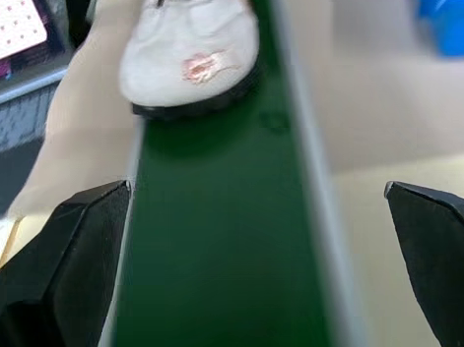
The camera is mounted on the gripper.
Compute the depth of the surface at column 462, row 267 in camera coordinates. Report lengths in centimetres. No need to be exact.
The depth is 7 cm.

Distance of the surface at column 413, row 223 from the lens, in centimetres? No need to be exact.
It's 9 cm away.

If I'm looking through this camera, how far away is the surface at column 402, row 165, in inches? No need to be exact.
About 9 in.

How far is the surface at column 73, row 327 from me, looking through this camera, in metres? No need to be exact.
It's roughly 0.07 m from the lens.

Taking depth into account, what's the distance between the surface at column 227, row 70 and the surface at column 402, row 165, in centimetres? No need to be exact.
Around 13 cm.

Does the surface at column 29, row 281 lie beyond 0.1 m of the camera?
Nope.

